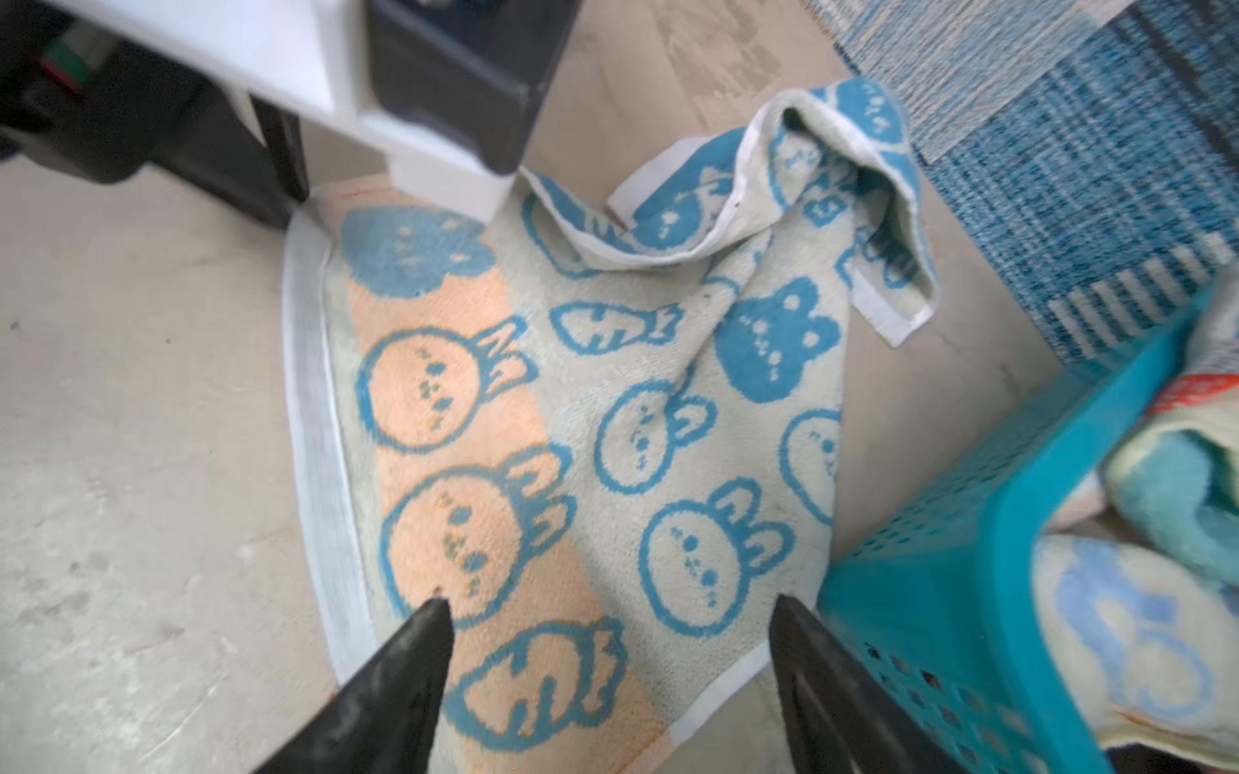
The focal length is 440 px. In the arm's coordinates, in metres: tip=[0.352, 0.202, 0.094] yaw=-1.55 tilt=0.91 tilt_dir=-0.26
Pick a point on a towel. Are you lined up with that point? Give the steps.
Towel: pixel (583, 415)
Where the gripper would land if lowered straight down: (537, 606)
Error right in the picture ≈ 0.013 m
Error up in the picture ≈ 0.069 m
Picture right, in the arm's axes = (cos(yaw), sin(yaw)) = (cos(-1.55), sin(-1.55)) = (0.021, -1.000)
Picture up, in the arm's axes = (-sin(yaw), cos(yaw)) = (1.000, 0.021)
Move = error right × picture right + error up × picture up = 0.013 × (0.021, -1.000) + 0.069 × (1.000, 0.021) = (0.069, -0.012) m
New position = tip + move = (0.352, 0.202) + (0.069, -0.012) = (0.421, 0.190) m
Distance to move = √(0.069² + (-0.012)²) = 0.070 m
Lined up (within 0.02 m)? 0.070 ≥ 0.02, so no
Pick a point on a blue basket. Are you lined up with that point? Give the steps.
Blue basket: pixel (926, 598)
Where the gripper would land if lowered straight down: (537, 606)
Error right in the picture ≈ 0.104 m
Error up in the picture ≈ 0.004 m
Picture right, in the arm's axes = (cos(yaw), sin(yaw)) = (cos(-1.55), sin(-1.55)) = (0.021, -1.000)
Picture up, in the arm's axes = (-sin(yaw), cos(yaw)) = (1.000, 0.021)
Move = error right × picture right + error up × picture up = 0.104 × (0.021, -1.000) + 0.004 × (1.000, 0.021) = (0.006, -0.104) m
New position = tip + move = (0.352, 0.202) + (0.006, -0.104) = (0.358, 0.098) m
Distance to move = √(0.006² + (-0.104)²) = 0.104 m
Lined up (within 0.02 m)? 0.104 ≥ 0.02, so no
